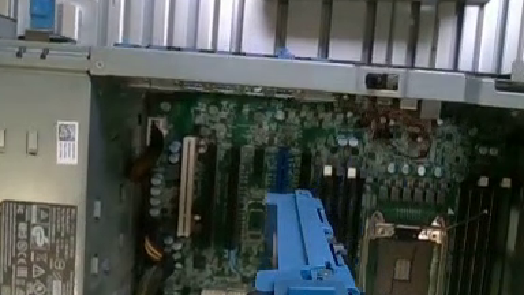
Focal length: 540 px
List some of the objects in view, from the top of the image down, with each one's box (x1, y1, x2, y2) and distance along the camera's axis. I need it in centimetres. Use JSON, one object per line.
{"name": "black RAM module", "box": [225, 146, 242, 250], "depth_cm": 47.7}
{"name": "black RAM module", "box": [329, 167, 347, 239], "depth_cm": 47.6}
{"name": "black RAM module", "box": [318, 167, 337, 227], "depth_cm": 47.7}
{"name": "black RAM module", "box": [345, 171, 364, 262], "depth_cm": 48.1}

